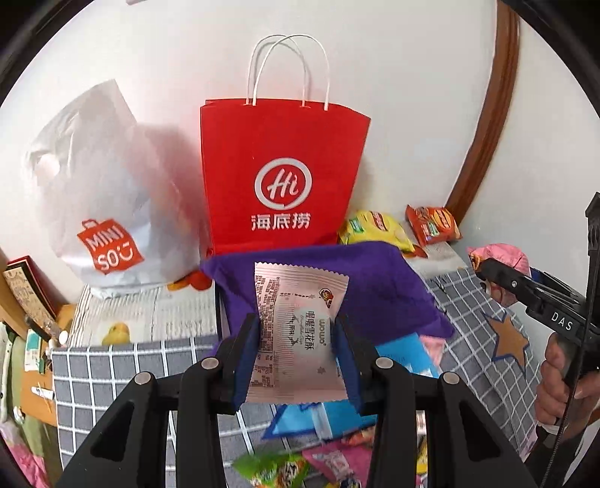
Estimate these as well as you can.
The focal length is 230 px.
<question>Tell me which of pixel (169, 243) and pixel (110, 192) is more distant from the lens.</question>
<answer>pixel (169, 243)</answer>
<question>Looking at this photo, is pixel (255, 79) or pixel (462, 113) farther from where the picture was taken?</question>
<answer>pixel (462, 113)</answer>
<question>Quick one: pixel (327, 380) or pixel (267, 232), which is farther out from the camera?</question>
<answer>pixel (267, 232)</answer>
<question>Give the depth of pixel (338, 421) relative to the camera. Answer in mm. Number only.</question>
<answer>185</answer>
